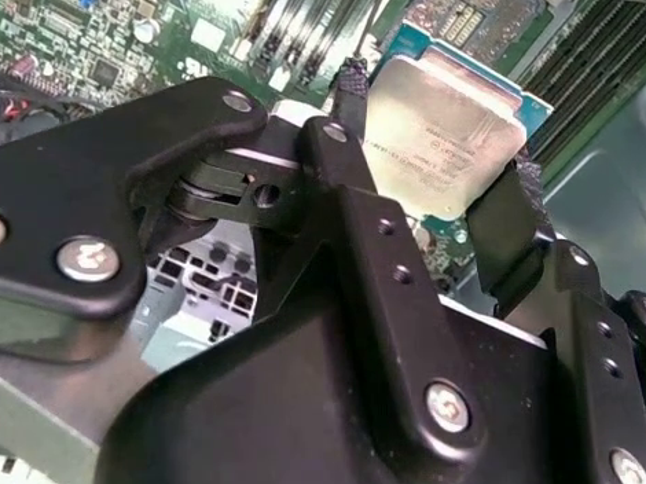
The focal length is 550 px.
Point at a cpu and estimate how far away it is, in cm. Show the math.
Location: (447, 129)
Endpoints: (367, 91), (500, 171)
Apparent size = √((500 − 367)² + (171 − 91)²) = 155 px
True size ≈ 4.2 cm
Distance = focal length × true size ÷ apparent size = 550 × 4.2 ÷ 155 = 14.9 cm
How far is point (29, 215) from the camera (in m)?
0.062
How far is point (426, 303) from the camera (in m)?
0.076
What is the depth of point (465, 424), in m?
0.062
